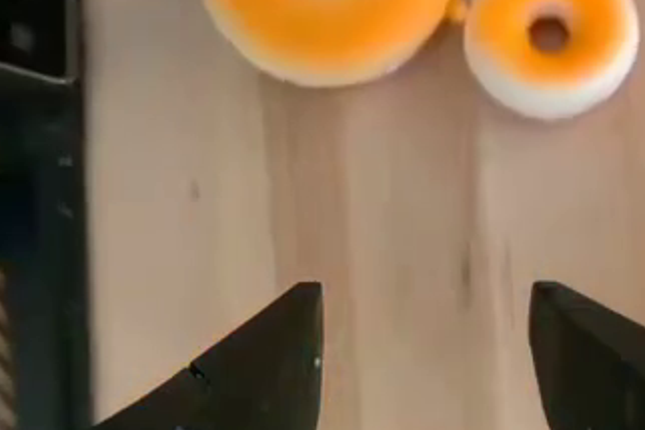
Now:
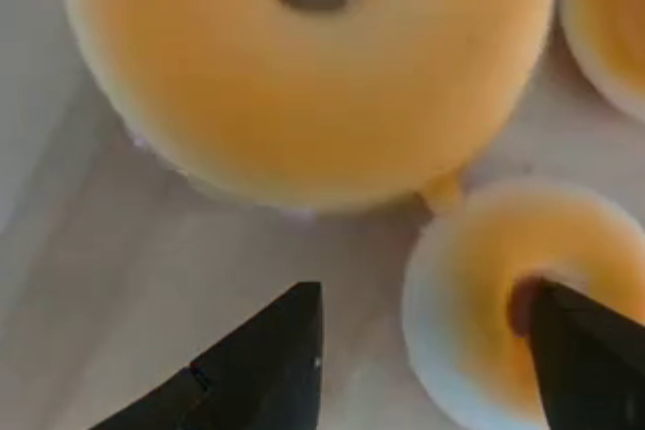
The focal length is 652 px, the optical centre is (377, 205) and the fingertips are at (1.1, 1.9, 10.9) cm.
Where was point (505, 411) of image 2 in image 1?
[568, 92]
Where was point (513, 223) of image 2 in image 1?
out of view
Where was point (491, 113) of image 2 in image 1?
out of view
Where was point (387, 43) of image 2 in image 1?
out of view
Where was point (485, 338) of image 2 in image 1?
[529, 66]
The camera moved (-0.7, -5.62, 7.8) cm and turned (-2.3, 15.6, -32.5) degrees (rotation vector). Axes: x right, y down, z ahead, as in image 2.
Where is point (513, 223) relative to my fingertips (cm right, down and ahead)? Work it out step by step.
In image 1: out of view, so can't triangulate
Estimated depth ≈ 10.6 cm
Right of the camera = (x - centre x) * depth / focal length = (513 - 377) * 10.6 / 652 = 2.2 cm
Down from the camera = (y - centre y) * depth / focal length = (223 - 205) * 10.6 / 652 = 0.3 cm
From the fingertips = (right, down, depth) - fingertips = (2.2, 0.3, 10.6) - (1.1, 1.9, 10.9) = (1.1, -1.6, -0.3) cm
Is that point where the fingertips would close? maybe
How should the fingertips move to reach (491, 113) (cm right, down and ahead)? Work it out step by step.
In image 1: out of view, so can't triangulate
Estimated depth ≈ 10.3 cm
Right of the camera = (x - centre x) * depth / focal length = (491 - 377) * 10.3 / 652 = 1.8 cm
Down from the camera = (y - centre y) * depth / focal length = (113 - 205) * 10.3 / 652 = -1.5 cm
From the fingertips = (right, down, depth) - fingertips = (1.8, -1.5, 10.3) - (1.1, 1.9, 10.9) = (0.7, -3.4, -0.6) cm
Is that point where the fingertips would close? no
